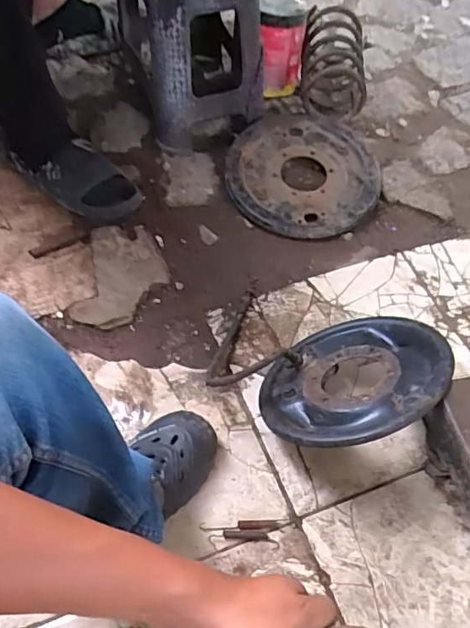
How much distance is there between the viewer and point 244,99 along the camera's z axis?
3.662 feet

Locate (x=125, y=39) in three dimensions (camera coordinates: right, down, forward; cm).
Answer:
(-22.3, -55.8, 126.1)

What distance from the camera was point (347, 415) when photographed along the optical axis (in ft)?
2.245

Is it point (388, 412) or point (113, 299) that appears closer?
point (388, 412)

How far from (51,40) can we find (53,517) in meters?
1.238

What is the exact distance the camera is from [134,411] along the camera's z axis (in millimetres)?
804

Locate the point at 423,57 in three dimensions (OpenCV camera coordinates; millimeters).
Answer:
(471, -614, 1411)

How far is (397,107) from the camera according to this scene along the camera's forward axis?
128.6 centimetres

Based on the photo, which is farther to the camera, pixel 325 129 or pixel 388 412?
pixel 325 129

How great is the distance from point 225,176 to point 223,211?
0.069m

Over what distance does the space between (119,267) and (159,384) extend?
0.233 m

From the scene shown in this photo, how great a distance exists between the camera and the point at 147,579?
293 mm

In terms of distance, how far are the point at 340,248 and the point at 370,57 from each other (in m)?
0.594

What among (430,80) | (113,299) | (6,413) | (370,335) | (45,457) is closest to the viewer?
(6,413)

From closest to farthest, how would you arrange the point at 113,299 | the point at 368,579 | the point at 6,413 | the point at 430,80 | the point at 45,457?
the point at 6,413 < the point at 45,457 < the point at 368,579 < the point at 113,299 < the point at 430,80

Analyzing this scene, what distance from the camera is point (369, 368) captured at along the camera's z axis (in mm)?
862

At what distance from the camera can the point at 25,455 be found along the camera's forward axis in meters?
0.356

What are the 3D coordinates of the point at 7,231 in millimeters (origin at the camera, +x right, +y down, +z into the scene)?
(-386, -130, 979)

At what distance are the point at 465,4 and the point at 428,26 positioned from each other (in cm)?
14.8

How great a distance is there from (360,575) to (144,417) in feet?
1.274

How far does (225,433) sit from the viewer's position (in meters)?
0.782

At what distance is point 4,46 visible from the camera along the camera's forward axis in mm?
757

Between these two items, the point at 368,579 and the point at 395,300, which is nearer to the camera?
the point at 368,579
